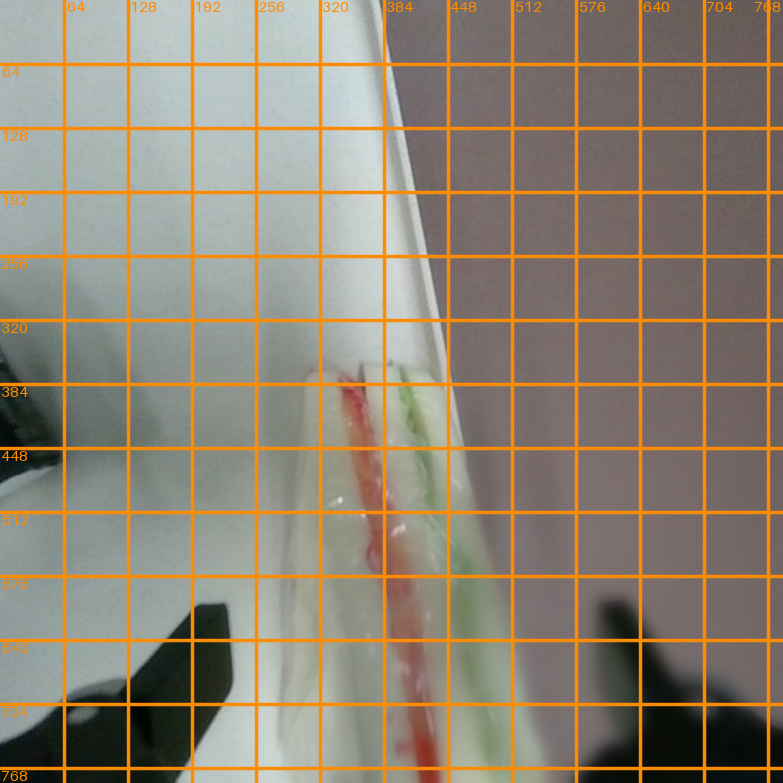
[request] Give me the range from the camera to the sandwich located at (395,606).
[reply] 196 mm
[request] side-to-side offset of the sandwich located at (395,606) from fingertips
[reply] Left: 10 mm
